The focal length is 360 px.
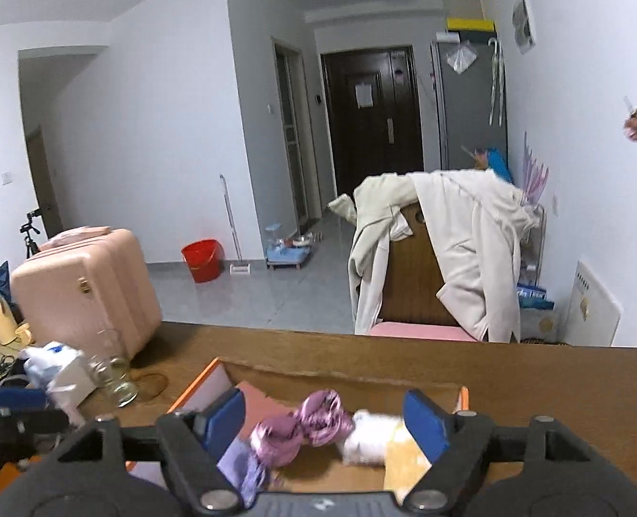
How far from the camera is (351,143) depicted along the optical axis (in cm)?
452.5

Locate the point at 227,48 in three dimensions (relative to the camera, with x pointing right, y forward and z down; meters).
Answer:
(-0.686, 2.328, -1.638)

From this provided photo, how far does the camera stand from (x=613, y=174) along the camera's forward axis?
0.832 meters

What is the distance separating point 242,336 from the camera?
2.105 feet

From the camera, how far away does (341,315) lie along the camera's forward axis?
2.159m

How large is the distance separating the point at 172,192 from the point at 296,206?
1.310 metres

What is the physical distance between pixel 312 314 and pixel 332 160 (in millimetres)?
3006

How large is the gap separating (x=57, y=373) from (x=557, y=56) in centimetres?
198.2

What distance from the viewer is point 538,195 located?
1705 mm

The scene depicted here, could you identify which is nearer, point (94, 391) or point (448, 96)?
point (94, 391)

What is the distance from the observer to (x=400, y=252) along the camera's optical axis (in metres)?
1.039

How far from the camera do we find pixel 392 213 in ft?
3.346

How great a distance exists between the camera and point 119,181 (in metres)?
3.028

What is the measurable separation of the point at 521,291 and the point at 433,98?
3.250 meters

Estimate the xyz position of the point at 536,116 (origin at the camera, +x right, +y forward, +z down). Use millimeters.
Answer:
(1198, 1619, -849)

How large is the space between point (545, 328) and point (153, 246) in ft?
10.624

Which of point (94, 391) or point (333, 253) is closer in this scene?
point (94, 391)

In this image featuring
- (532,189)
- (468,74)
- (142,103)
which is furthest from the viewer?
(142,103)

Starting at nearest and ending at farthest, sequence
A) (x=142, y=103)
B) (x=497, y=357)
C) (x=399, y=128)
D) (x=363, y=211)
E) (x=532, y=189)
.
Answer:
(x=497, y=357), (x=363, y=211), (x=532, y=189), (x=142, y=103), (x=399, y=128)

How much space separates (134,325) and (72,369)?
0.145 meters

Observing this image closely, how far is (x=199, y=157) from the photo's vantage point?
2736 millimetres

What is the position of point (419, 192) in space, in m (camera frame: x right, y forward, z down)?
(0.286, 0.986, -0.196)

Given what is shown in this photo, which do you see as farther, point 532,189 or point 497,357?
point 532,189
